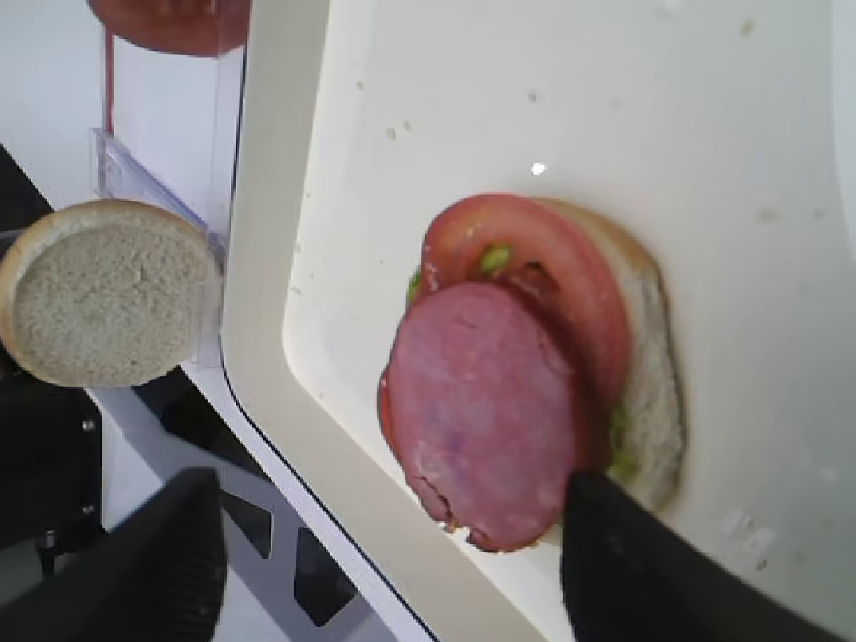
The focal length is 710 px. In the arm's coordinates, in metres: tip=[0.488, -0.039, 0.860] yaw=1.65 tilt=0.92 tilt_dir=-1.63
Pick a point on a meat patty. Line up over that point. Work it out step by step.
Meat patty: at (488, 408)
Going straight down, the gripper lands at: (588, 443)
Gap right in the image ≈ -0.022 m
Gap up in the image ≈ 0.003 m
Image right, in the arm's axes = (cos(yaw), sin(yaw)) = (cos(1.65), sin(1.65)) = (-0.079, 0.997)
Image up, in the arm's axes = (-sin(yaw), cos(yaw)) = (-0.997, -0.079)
Move = gap right × image right + gap up × image up = -0.022 × (-0.079, 0.997) + 0.003 × (-0.997, -0.079) = (-0.001, -0.022) m
Goal = tip + move = (0.488, -0.039) + (-0.001, -0.022) = (0.487, -0.061) m
Distance to move = √((-0.001)² + (-0.022)²) = 0.022 m
Lined up already (within 0.02 m)? 0.022 ≥ 0.02, so no
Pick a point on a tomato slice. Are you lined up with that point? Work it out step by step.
Tomato slice: at (553, 265)
Going straight down, the gripper lands at: (588, 443)
Gap right in the image ≈ -0.015 m
Gap up in the image ≈ 0.035 m
Image right, in the arm's axes = (cos(yaw), sin(yaw)) = (cos(1.65), sin(1.65)) = (-0.079, 0.997)
Image up, in the arm's axes = (-sin(yaw), cos(yaw)) = (-0.997, -0.079)
Move = gap right × image right + gap up × image up = -0.015 × (-0.079, 0.997) + 0.035 × (-0.997, -0.079) = (-0.034, -0.018) m
Goal = tip + move = (0.488, -0.039) + (-0.034, -0.018) = (0.454, -0.057) m
Distance to move = √((-0.034)² + (-0.018)²) = 0.038 m
Lined up (within 0.02 m)? 0.038 ≥ 0.02, so no
